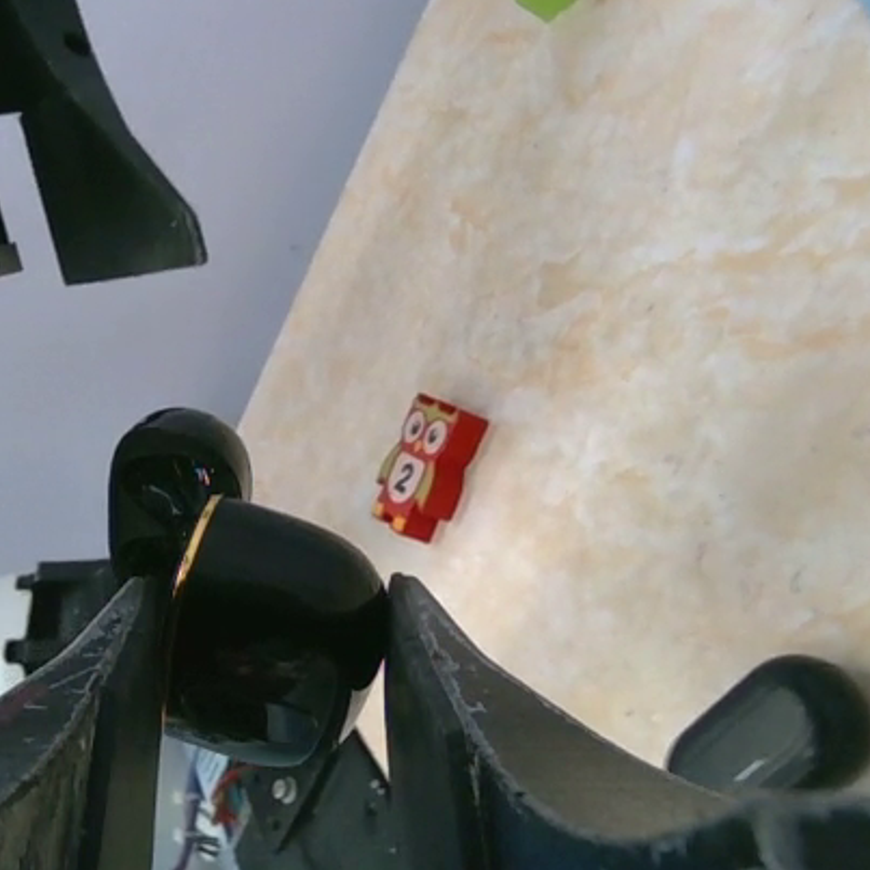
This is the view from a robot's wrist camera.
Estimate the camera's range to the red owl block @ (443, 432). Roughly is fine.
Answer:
About 46 centimeters from the camera.
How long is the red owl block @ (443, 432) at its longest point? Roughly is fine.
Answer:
It comes to about 7 centimeters.
